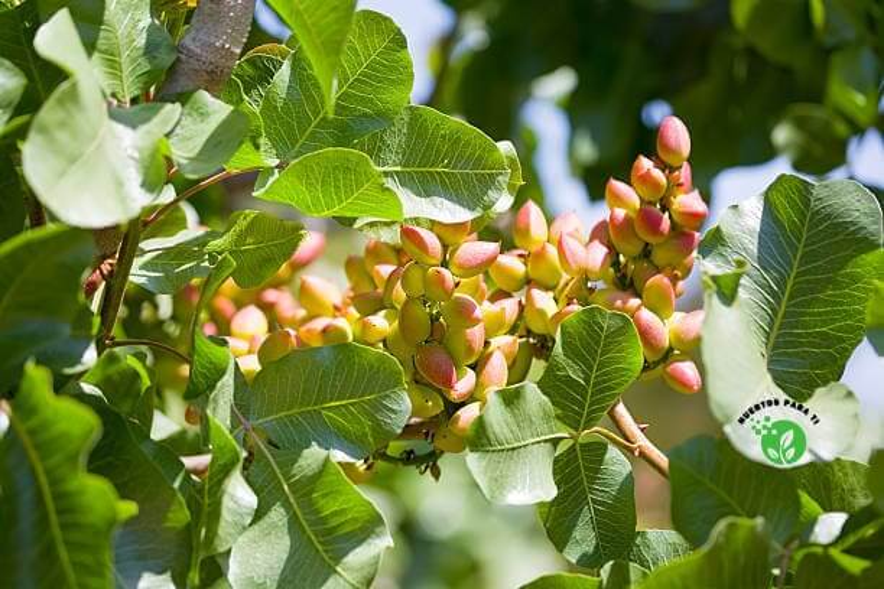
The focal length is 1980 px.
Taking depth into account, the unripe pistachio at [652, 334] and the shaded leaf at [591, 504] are 7.5 centimetres apart.
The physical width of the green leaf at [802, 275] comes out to 6.5 centimetres.
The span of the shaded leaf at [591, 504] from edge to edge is 3.5 centimetres.
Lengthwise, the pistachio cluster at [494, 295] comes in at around 19.3 centimetres.
